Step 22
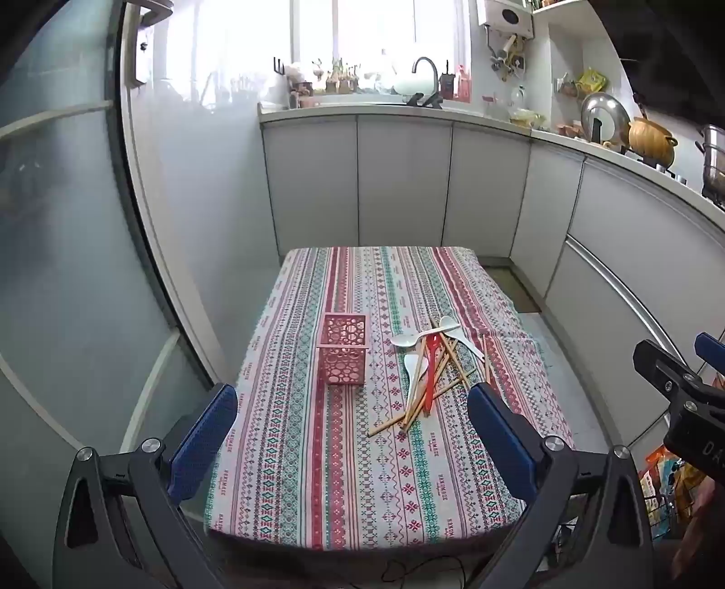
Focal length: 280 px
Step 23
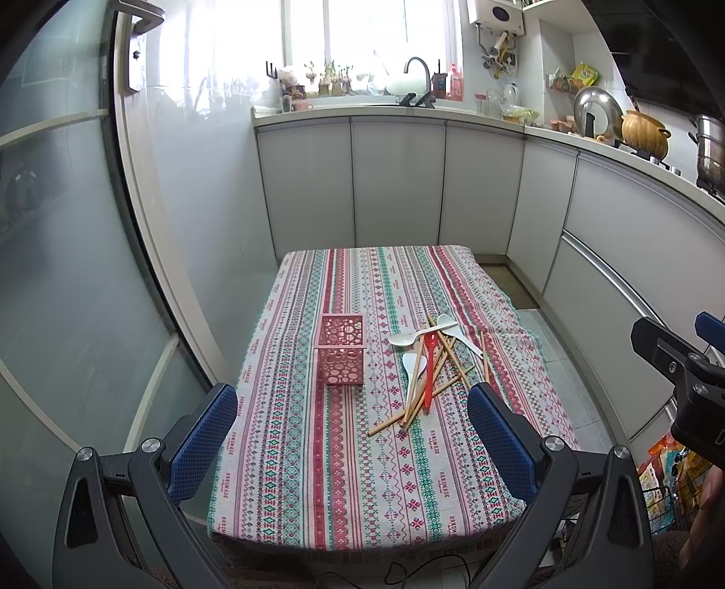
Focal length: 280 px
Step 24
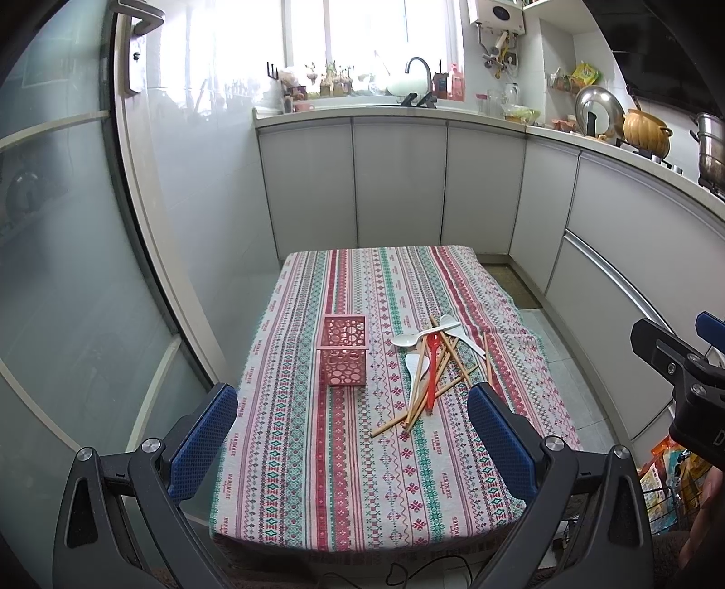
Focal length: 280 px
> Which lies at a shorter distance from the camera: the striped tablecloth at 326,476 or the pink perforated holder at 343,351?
The striped tablecloth.
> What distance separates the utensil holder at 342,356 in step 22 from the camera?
~0.421 meters.
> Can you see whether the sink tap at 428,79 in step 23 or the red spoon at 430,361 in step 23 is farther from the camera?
The sink tap.
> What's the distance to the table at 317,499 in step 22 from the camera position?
~0.311 meters.
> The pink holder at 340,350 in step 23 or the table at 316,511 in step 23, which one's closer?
The table.
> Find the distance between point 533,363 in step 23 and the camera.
~0.475 meters.
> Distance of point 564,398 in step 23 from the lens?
~0.723 meters.
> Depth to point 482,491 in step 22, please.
~0.306 meters.
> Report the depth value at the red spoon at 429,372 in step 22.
~0.473 meters.
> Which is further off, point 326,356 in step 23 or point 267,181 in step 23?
Point 267,181 in step 23.
